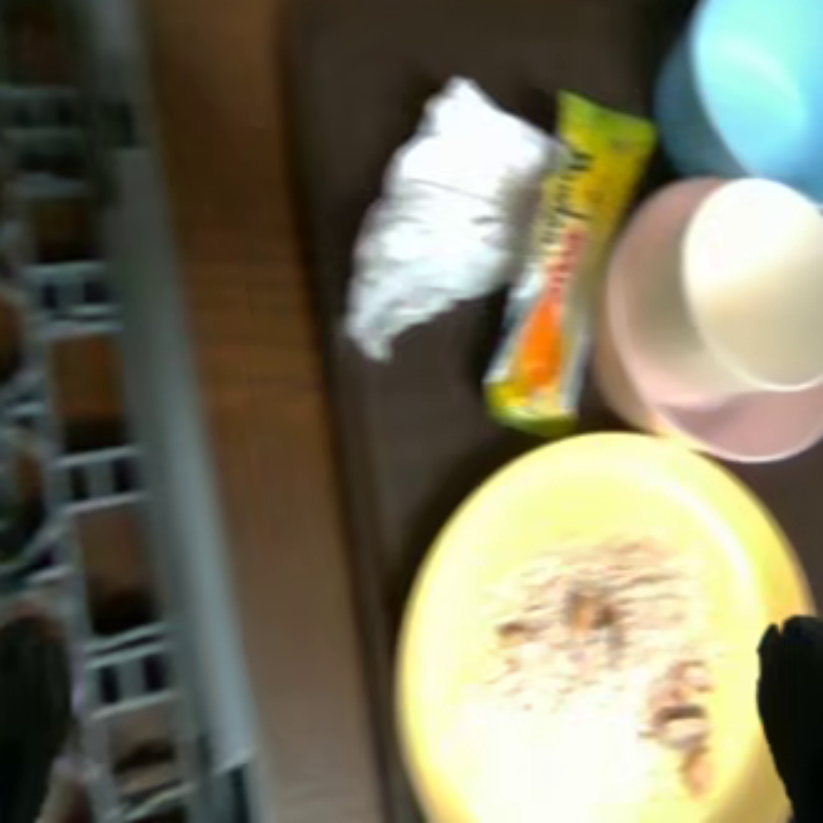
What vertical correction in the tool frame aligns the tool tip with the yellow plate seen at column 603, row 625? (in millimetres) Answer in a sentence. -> Go 165 millimetres down.
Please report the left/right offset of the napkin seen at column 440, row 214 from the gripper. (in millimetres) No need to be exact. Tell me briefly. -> Something like 13 millimetres right.
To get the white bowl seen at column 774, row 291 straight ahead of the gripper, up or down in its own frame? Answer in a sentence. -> Shift down.
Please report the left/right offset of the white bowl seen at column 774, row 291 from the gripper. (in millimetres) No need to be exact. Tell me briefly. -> Something like 137 millimetres right.
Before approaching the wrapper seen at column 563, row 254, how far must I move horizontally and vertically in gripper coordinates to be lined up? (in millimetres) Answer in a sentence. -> The gripper should go 64 millimetres right and 28 millimetres down.
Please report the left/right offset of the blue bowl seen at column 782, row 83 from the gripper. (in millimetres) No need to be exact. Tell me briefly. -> Something like 189 millimetres right.
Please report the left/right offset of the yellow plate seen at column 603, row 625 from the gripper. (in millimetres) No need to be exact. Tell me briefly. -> Something like 81 millimetres right.
